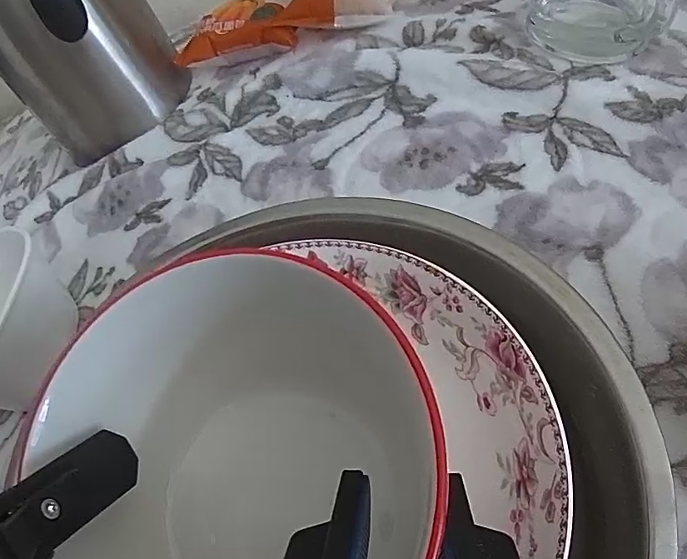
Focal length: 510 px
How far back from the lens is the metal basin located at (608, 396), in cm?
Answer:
12.2 centimeters
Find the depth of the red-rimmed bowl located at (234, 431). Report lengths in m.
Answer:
0.161 meters
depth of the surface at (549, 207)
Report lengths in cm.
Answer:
22.6 centimeters
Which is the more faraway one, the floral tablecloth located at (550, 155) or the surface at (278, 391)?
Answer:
the floral tablecloth located at (550, 155)
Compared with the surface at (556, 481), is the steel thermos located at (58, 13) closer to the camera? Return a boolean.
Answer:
false
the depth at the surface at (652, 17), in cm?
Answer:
23.4 centimeters
